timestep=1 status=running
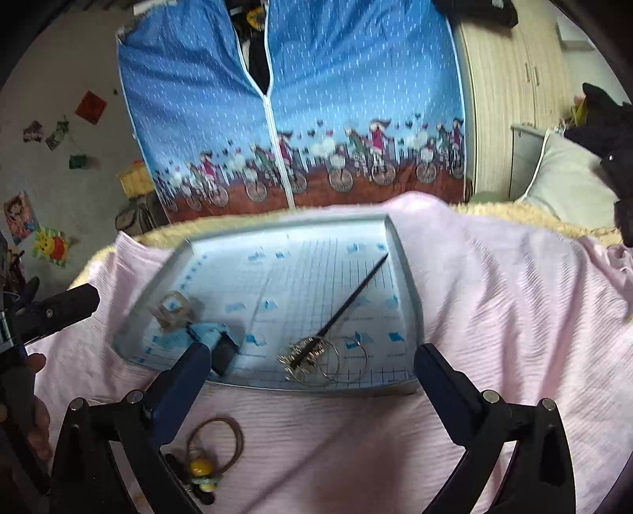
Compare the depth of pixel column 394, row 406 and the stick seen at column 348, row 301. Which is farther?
The stick seen at column 348, row 301 sits farther back.

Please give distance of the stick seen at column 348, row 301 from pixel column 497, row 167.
I get 1078 millimetres.

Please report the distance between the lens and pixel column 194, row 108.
Roughly 770 millimetres.

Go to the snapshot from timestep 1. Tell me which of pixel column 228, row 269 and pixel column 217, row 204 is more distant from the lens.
That would be pixel column 217, row 204.

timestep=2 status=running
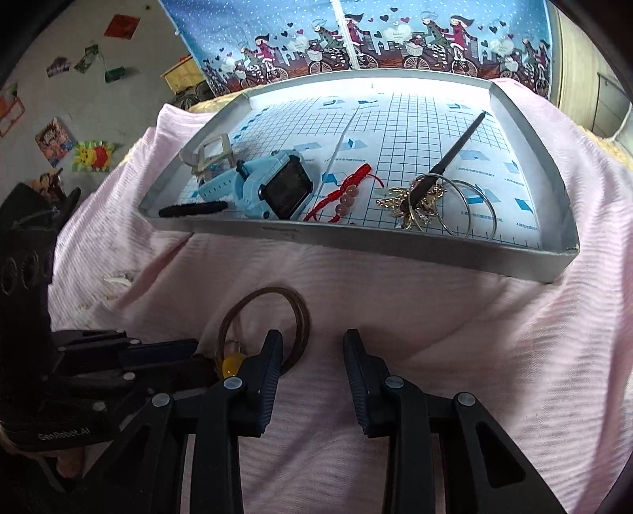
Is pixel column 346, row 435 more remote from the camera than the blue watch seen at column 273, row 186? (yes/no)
No

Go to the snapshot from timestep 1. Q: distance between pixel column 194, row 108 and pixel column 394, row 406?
About 1171 millimetres apart.

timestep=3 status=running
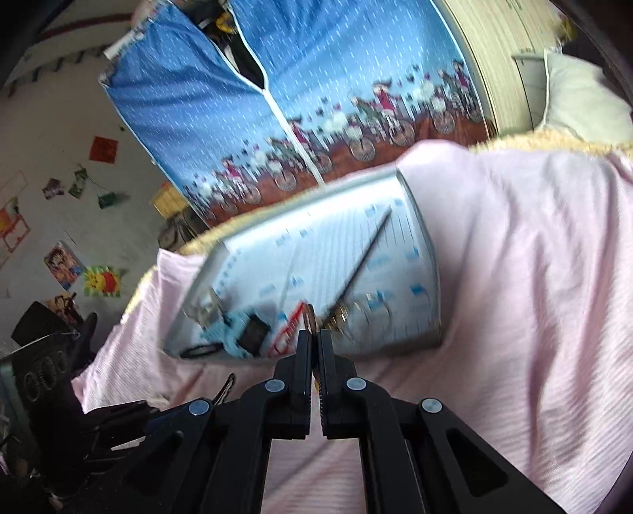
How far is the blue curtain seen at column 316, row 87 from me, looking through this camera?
686 millimetres, roughly.

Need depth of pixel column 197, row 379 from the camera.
I'd estimate 262 millimetres.

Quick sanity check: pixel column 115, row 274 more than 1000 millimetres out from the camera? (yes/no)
Yes

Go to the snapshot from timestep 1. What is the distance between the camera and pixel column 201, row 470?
Roughly 127 millimetres from the viewpoint.

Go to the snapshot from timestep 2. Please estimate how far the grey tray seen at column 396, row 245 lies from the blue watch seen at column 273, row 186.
My estimate is 77 millimetres.

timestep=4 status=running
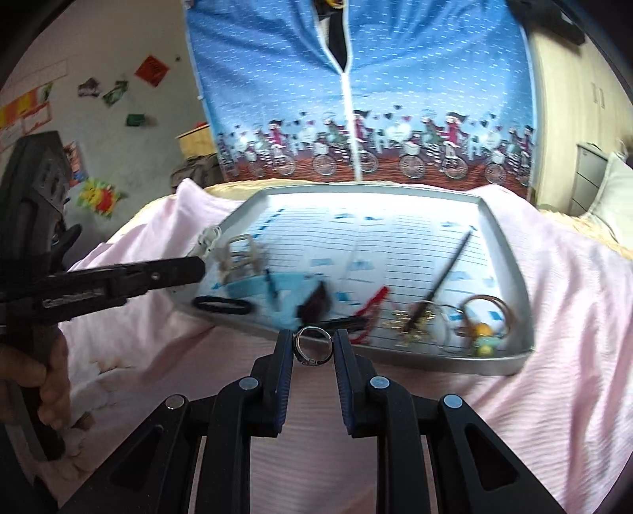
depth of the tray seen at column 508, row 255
It's 185 millimetres away.

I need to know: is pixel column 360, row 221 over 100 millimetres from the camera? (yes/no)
Yes

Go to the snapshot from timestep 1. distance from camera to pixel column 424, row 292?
Roughly 240 millimetres from the viewpoint.

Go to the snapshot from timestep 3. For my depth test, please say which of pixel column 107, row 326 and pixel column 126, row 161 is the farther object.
Pixel column 126, row 161, it's more distant.

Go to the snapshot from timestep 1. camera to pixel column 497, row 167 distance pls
Depth: 778 millimetres.

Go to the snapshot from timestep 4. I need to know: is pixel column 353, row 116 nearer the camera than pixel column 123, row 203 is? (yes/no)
Yes

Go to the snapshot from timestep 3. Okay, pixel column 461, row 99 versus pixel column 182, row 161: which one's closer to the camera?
Pixel column 461, row 99, I think.

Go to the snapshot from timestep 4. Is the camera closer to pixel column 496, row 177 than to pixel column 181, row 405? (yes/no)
No

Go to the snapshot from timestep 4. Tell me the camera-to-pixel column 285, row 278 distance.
Around 223 millimetres.

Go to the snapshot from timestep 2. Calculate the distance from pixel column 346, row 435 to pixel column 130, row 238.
roughly 262 millimetres

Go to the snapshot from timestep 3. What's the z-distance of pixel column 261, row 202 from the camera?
Approximately 1121 millimetres.

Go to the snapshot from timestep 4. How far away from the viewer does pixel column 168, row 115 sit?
Pixel column 168, row 115 sits about 1684 millimetres away.

